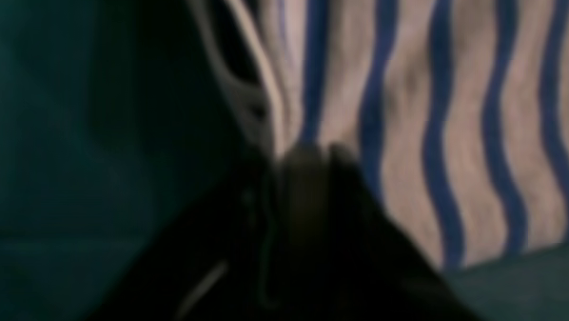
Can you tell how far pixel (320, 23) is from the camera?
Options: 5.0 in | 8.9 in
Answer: 5.0 in
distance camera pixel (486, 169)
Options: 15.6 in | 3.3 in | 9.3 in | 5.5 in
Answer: 5.5 in
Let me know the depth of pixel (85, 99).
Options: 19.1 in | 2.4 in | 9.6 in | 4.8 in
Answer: 4.8 in
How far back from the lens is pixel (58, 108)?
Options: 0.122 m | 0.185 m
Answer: 0.122 m
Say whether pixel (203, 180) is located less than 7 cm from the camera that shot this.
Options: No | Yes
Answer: No
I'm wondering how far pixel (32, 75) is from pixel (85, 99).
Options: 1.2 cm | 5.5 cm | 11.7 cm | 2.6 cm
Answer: 1.2 cm
